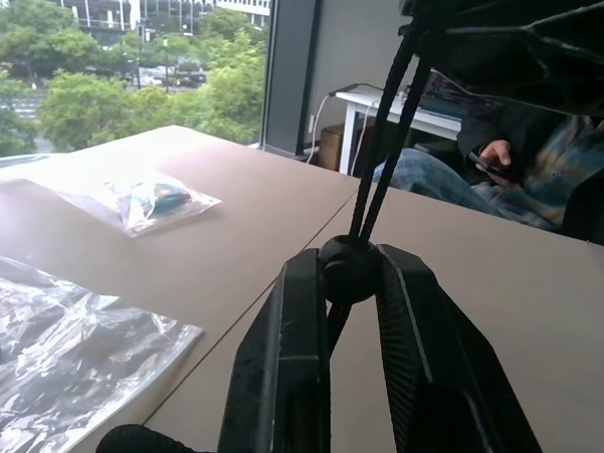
Q: Depth to the point at (381, 110), please. Measure in m. Answer in a sentence.
A: The picture puts the point at (381, 110) at a depth of 0.095 m.
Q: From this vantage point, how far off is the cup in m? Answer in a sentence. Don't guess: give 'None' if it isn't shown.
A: None
Q: Which one is more distant from the lens: the point at (405, 287) or the point at (251, 217)? Answer in a sentence.
A: Checking the point at (405, 287) against the point at (251, 217), the farther from the camera turns out to be the point at (251, 217).
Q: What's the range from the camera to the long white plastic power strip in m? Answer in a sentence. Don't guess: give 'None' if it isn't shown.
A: None
Q: Give the pixel coordinates of the small round black bead. Don't guess: give 'None' if it isn't shown.
A: (348, 266)
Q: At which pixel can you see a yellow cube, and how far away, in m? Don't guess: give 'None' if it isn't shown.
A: None
